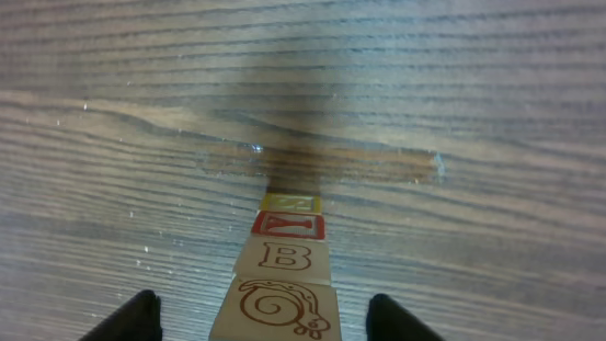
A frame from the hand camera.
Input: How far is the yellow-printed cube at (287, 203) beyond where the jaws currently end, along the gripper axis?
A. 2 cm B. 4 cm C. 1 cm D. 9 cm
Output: D.
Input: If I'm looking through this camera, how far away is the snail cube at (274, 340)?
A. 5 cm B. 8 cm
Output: B.
